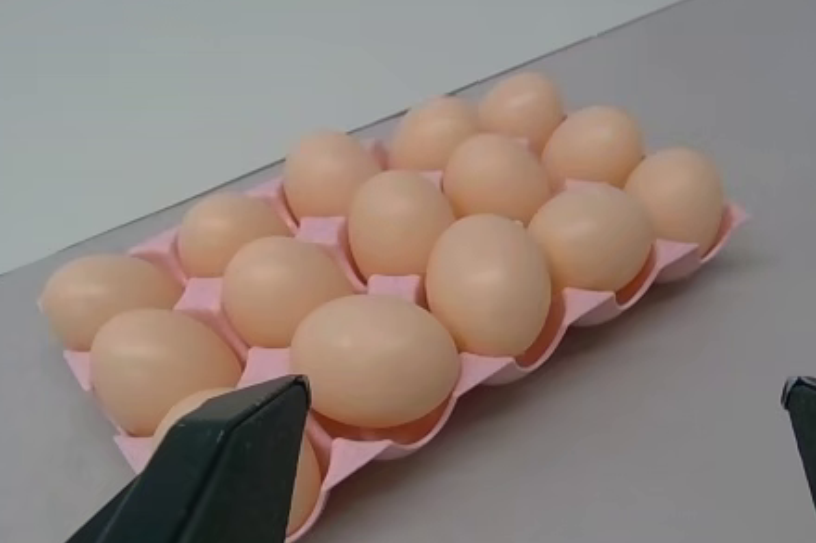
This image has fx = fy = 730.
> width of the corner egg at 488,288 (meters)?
It's about 0.038 m across.
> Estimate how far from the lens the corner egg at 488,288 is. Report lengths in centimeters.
21.3 cm.
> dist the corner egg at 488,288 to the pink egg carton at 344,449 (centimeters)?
About 6.2 cm.
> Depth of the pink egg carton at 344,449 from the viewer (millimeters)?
That's 197 mm.
